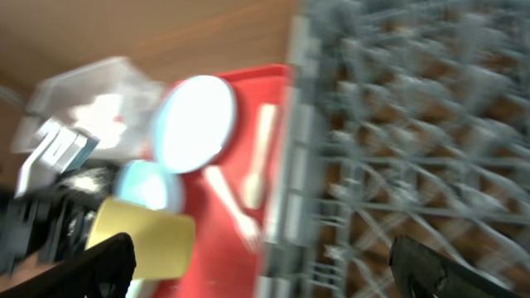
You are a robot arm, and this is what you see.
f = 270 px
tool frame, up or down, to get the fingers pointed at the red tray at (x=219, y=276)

Down

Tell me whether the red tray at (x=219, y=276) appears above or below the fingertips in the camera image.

Below

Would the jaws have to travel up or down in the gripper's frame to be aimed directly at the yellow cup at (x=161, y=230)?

Down

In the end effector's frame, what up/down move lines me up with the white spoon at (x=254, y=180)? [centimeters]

12.7 centimeters down

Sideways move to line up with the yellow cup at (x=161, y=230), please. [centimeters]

9.2 centimeters left

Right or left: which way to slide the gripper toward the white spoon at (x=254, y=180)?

Left

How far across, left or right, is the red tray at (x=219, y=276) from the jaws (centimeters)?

5.9 centimeters left

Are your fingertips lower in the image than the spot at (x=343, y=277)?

No

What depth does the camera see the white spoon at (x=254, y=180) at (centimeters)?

Approximately 37.7 centimeters

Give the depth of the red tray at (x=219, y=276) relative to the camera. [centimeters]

Approximately 36.5 centimeters

